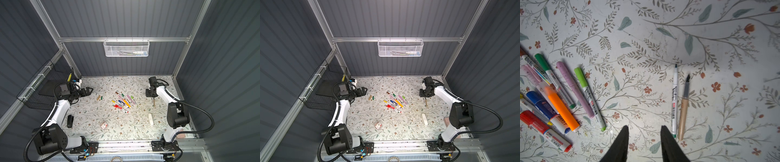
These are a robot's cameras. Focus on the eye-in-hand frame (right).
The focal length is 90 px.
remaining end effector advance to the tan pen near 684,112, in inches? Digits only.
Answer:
2.5
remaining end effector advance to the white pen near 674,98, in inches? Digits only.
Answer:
3.0
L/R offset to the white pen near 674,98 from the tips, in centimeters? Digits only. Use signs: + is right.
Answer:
5.7
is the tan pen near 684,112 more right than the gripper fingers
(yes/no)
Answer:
Yes.
